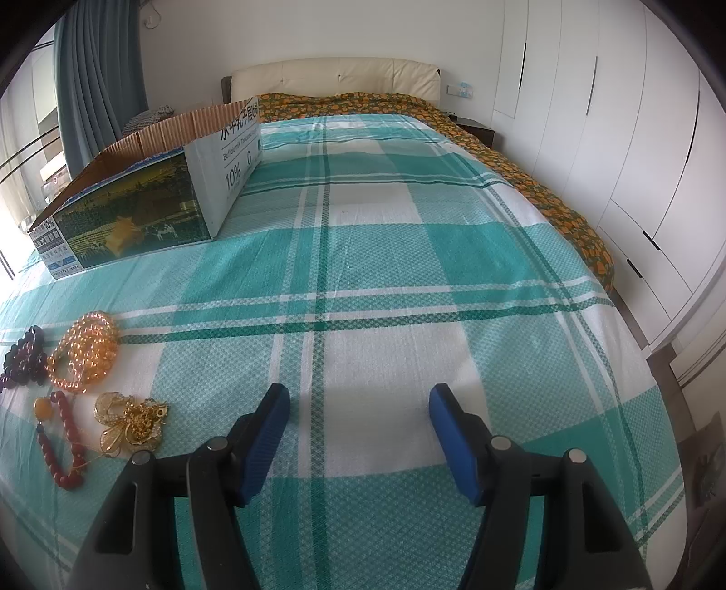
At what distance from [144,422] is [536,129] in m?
2.50

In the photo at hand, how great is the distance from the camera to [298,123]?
473mm

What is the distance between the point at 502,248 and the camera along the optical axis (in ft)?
0.63

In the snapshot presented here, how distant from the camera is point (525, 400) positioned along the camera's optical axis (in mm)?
116

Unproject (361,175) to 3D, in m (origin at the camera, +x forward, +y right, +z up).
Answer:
(0.270, 0.005, 0.147)

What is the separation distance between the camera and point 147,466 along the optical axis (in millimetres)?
54

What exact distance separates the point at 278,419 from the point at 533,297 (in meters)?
0.17

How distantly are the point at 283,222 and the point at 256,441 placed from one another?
0.589ft

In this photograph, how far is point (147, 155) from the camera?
270 millimetres

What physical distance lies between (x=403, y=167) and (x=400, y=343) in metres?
0.24

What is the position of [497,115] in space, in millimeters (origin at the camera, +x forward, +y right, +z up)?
(1848, 1299, 1833)

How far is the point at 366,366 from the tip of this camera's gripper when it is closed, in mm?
13

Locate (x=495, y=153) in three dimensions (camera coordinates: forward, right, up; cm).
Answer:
(118.7, 74.2, 86.5)

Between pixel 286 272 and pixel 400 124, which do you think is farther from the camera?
pixel 400 124

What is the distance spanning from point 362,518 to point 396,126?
565 mm

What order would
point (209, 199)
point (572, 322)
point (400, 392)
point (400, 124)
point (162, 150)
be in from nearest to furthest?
point (400, 392) → point (572, 322) → point (209, 199) → point (162, 150) → point (400, 124)

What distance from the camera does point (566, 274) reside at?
0.565 ft

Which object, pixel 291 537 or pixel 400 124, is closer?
pixel 291 537

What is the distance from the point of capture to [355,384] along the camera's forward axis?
4.96 inches

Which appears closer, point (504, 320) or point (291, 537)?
point (291, 537)

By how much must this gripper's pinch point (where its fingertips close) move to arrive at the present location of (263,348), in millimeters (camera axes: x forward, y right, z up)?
(9, -50, 19)

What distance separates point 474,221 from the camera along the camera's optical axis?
0.21m

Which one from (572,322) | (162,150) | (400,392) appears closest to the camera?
(400,392)

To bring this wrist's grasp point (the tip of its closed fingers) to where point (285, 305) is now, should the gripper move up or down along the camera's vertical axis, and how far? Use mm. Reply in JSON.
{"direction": "up", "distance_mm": 42}

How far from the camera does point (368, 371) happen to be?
5.13 inches

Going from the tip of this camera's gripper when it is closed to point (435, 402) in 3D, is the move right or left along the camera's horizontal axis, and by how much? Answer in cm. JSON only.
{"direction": "right", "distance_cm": 3.0}

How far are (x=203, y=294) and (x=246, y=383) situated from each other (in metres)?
0.08
